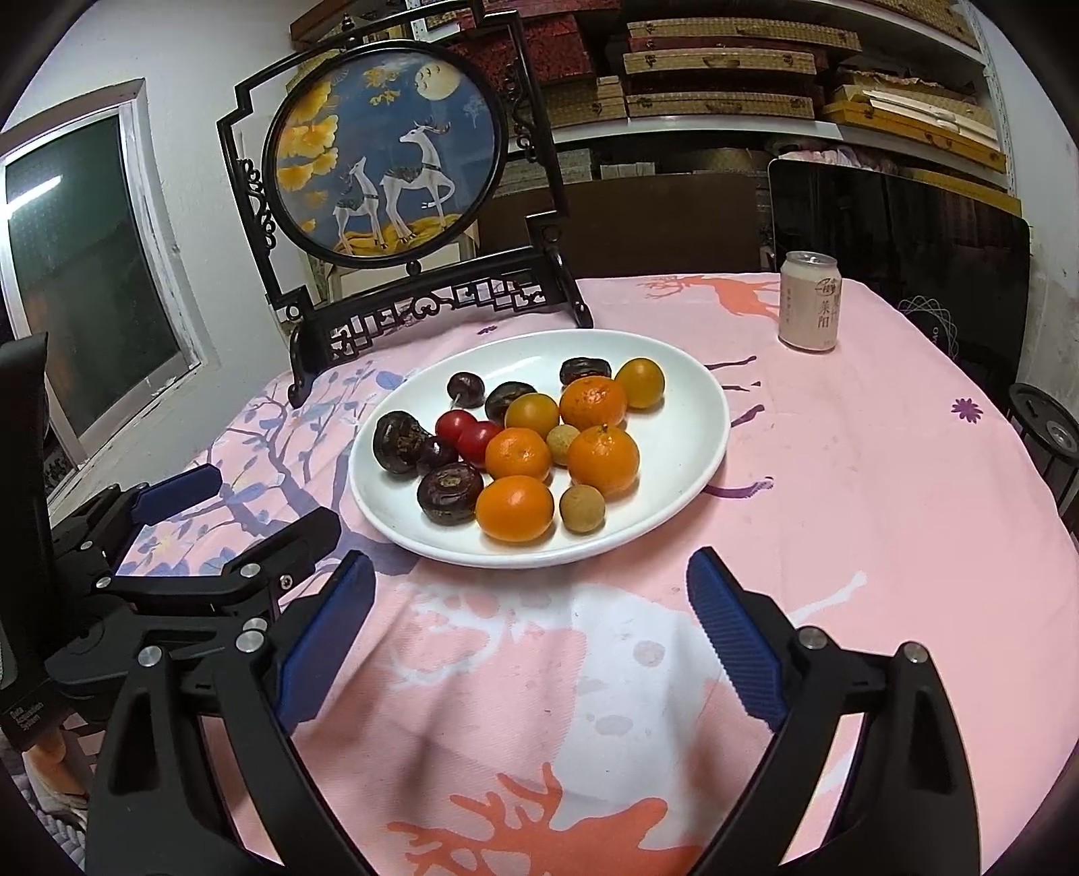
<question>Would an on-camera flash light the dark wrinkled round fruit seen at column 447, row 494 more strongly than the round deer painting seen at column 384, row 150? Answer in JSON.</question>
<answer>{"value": "yes"}</answer>
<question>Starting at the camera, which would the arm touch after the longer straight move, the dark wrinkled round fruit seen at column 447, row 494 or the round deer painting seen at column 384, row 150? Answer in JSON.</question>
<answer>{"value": "the round deer painting"}</answer>
